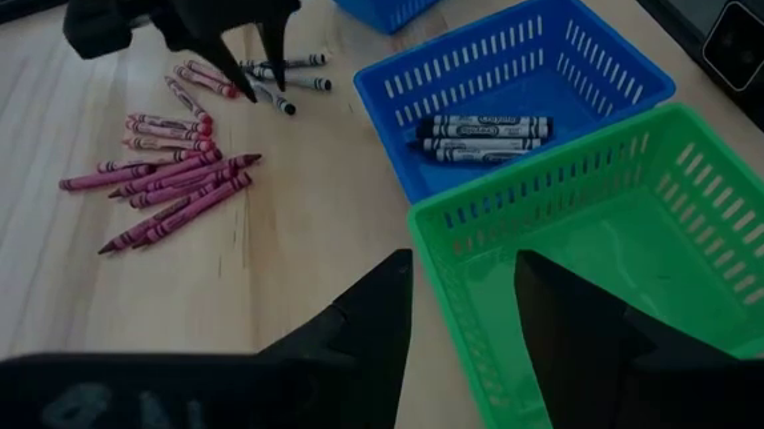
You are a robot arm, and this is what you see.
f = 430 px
Input: Someone wants to drag the crayon at column 96, row 180 to the bright green basket at column 640, row 205. Do they drag it right or left in the picture?
Output: right
Input: In the wrist camera image, does the crayon at column 96, row 180 need to be moved right or left to be at the blue basket at column 539, row 60?
Output: right
Input: With the crayon at column 96, row 180 as the reference, is the blue basket at column 539, row 60 down or up on screen?
Output: up
Input: On the screen, to get to the blue basket at column 539, row 60, which vertical direction does the bright green basket at column 640, row 205 need to take?
Output: up
